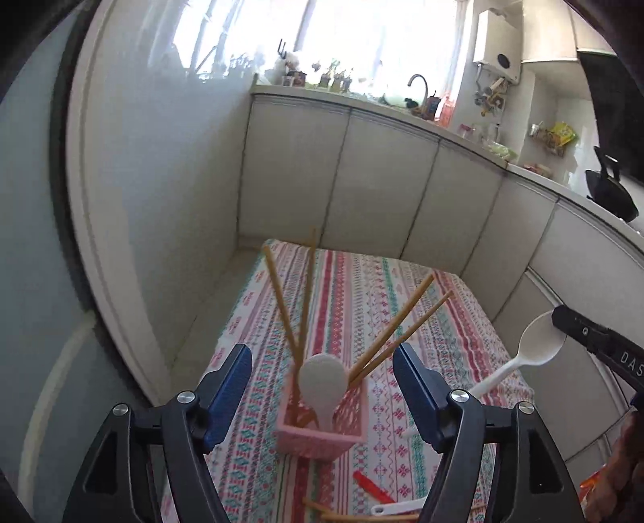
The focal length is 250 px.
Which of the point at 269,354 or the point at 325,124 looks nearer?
the point at 269,354

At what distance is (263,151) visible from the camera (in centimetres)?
92.3

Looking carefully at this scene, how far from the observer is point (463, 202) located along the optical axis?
1.022 metres

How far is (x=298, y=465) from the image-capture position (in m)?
0.227

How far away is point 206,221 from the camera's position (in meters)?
0.736

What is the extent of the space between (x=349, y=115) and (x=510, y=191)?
2.722 ft

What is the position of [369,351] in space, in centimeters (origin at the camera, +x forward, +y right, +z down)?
(23.0, 4.4, 6.7)

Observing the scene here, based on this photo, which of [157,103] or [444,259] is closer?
[157,103]

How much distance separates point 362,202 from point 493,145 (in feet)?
3.131

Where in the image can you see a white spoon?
(535, 342)

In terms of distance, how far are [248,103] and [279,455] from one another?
109.1cm

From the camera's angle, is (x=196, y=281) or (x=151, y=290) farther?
(x=196, y=281)

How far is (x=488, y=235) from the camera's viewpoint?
1052mm

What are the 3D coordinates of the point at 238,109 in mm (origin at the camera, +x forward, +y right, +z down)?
(698, -308, -628)

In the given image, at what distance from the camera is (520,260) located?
818 millimetres

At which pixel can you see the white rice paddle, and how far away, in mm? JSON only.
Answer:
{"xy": [322, 382], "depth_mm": 215}

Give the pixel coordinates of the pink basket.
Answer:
[322, 429]

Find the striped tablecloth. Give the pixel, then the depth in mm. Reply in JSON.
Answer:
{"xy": [362, 289], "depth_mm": 547}

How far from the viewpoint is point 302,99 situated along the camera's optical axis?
79.3 cm

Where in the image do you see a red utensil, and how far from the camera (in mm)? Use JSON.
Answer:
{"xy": [372, 487], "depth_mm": 213}

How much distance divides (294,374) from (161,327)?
50.0 centimetres

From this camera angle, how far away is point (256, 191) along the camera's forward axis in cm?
102.5
